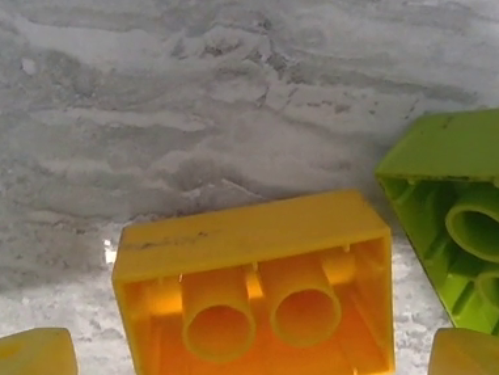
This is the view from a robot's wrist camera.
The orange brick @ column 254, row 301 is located 1.0 centimeters from the end effector's fingertips.
